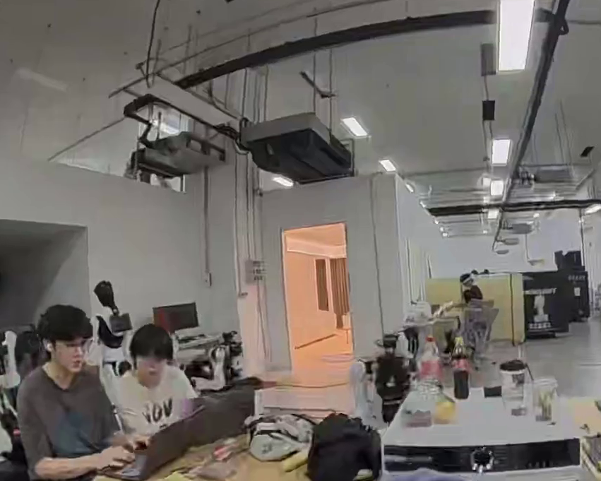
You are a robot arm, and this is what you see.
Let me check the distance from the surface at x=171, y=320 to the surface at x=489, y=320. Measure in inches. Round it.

174 inches

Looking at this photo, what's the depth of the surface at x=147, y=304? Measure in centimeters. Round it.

539 centimeters

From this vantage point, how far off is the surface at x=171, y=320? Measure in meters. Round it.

5.40 meters

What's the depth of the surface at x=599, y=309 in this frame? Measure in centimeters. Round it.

608 centimeters

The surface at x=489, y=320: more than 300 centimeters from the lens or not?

Yep

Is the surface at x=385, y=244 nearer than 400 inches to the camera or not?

Yep

